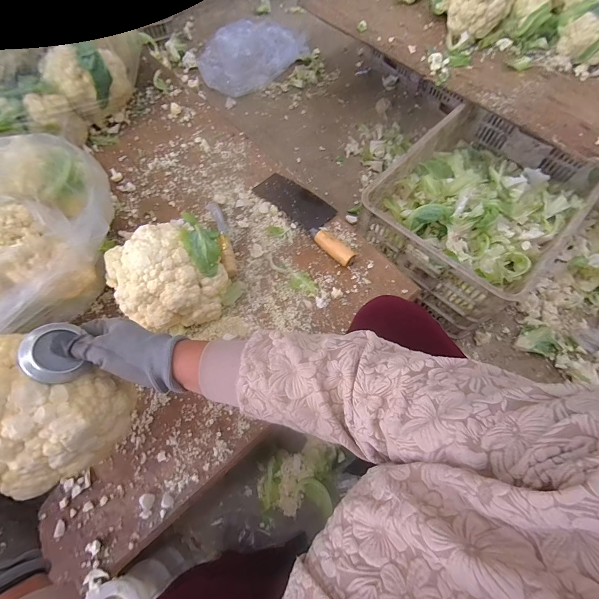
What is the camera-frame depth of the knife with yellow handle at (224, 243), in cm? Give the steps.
Edge pixels: (213, 202), (233, 278)
True span parallel to the image plane ≈ 15.1 cm
Apparent span = √((233 - 213)² + (278 - 202)²) = 79 px
Focal length ≈ 310 px
Depth = focal length · true span / apparent span = 310 · 15.1 / 79 = 59.3 cm
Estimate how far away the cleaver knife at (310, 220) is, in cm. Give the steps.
Edge pixels: (264, 180), (355, 255)
True span parallel to the image plane ≈ 23.6 cm
Apparent span = √((355 - 264)² + (255 - 180)²) = 118 px
Depth = focal length · true span / apparent span = 310 · 23.6 / 118 = 62.0 cm
